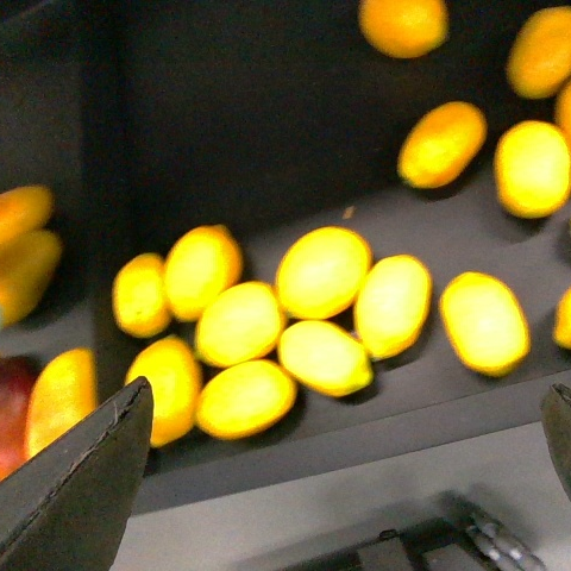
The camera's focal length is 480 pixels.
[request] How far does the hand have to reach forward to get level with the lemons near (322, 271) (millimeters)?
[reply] 246 mm.
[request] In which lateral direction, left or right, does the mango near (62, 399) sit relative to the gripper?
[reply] Left.
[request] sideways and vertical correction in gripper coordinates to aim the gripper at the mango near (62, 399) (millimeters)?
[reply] Left: 210 mm and down: 200 mm.
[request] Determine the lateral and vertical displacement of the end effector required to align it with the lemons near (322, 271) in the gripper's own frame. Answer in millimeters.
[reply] Right: 2 mm and down: 99 mm.
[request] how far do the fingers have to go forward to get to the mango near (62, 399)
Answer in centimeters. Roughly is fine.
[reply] 21 cm.
